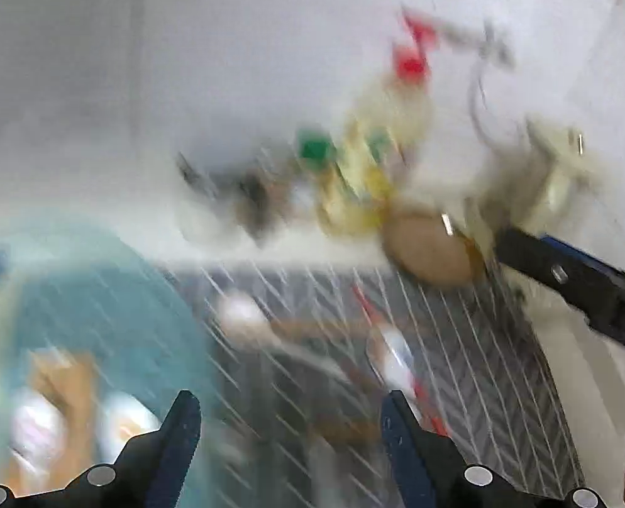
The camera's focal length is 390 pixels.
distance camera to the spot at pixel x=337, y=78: 41.4 centimeters.
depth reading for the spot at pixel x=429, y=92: 44.8 centimeters.
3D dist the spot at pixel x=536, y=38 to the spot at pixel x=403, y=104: 25.3 centimeters.
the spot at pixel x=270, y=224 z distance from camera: 45.2 centimeters.
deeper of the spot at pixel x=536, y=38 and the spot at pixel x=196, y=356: The spot at pixel x=536, y=38.
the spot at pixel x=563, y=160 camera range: 36.2 centimeters.
